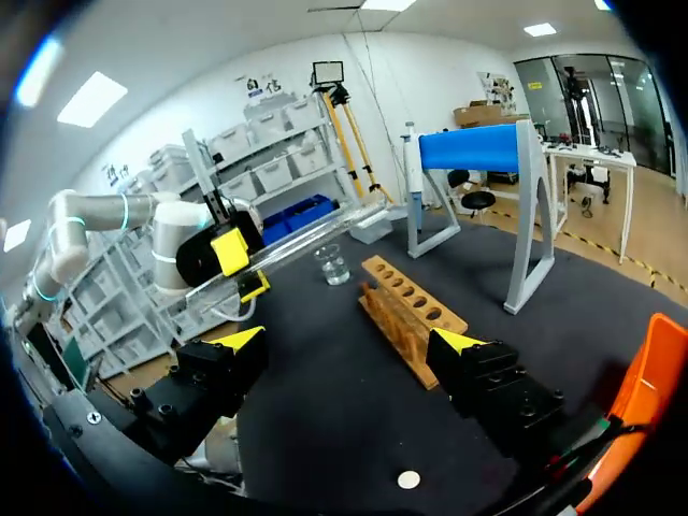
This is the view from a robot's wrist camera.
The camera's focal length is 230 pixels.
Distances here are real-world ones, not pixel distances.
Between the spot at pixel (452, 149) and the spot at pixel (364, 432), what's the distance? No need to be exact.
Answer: 44 centimetres
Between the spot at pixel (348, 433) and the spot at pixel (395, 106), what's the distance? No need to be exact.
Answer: 305 centimetres
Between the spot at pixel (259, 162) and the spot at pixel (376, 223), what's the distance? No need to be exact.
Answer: 181 centimetres
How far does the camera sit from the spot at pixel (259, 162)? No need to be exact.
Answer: Close to 200 centimetres.
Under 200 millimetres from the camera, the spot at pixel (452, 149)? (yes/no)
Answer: No
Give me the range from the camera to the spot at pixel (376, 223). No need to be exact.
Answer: 68 centimetres, roughly.
